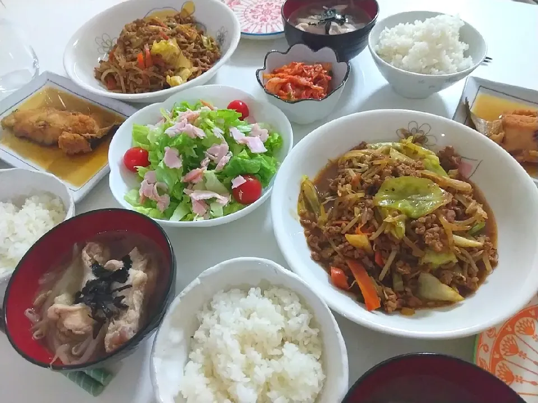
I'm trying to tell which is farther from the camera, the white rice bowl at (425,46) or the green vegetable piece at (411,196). white rice bowl
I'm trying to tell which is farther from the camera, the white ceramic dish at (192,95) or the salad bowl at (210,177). white ceramic dish
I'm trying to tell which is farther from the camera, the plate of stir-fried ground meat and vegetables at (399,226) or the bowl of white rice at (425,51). bowl of white rice
